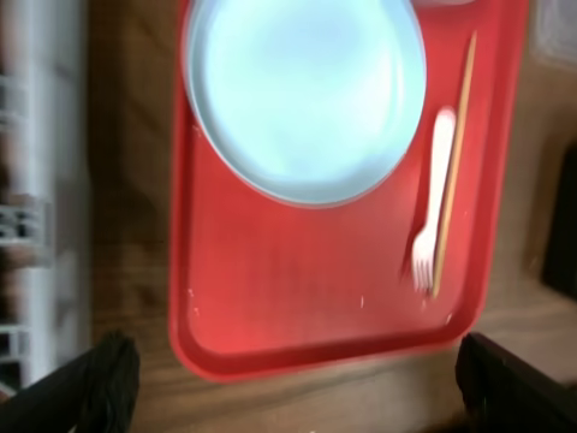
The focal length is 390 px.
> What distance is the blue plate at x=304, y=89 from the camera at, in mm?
290 mm
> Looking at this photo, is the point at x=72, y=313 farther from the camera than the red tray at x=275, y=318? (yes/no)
No
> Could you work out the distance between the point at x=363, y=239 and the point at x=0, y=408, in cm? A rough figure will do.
29 cm
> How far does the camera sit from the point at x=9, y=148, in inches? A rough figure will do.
9 in
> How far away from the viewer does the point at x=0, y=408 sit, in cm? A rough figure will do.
6 cm
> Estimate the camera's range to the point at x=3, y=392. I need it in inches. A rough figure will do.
9 in
